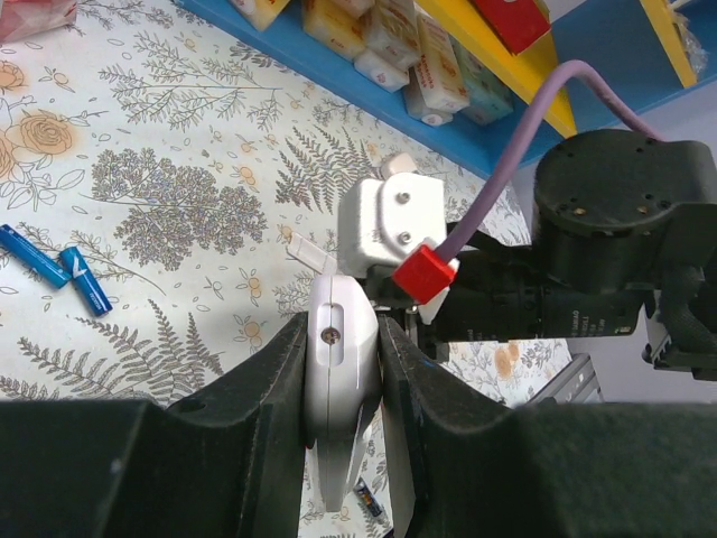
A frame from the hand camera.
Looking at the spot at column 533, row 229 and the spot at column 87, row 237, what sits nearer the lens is the spot at column 533, row 229.
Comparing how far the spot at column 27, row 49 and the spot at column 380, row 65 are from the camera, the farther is the spot at column 380, row 65.
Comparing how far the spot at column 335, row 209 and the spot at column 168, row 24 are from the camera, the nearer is the spot at column 168, row 24.
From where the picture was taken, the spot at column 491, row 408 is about 0.073 metres away.
